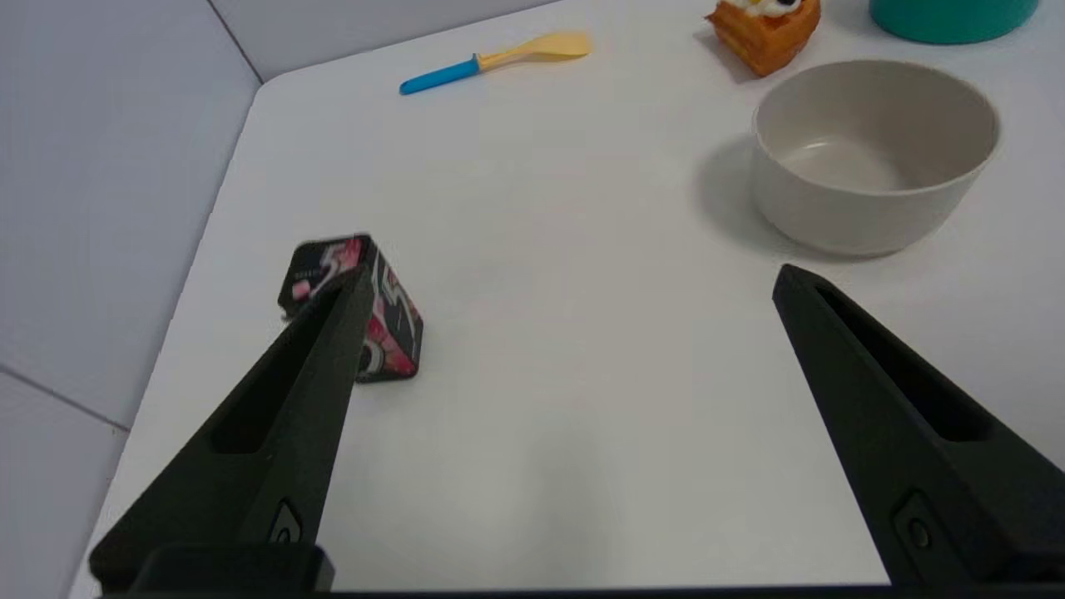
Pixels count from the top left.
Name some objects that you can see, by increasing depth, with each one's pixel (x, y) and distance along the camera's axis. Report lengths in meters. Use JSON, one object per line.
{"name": "beige bowl", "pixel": [866, 157], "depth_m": 0.325}
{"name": "orange waffle toy", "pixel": [766, 44], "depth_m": 0.380}
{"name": "yellow and blue spatula", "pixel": [559, 45], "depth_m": 0.474}

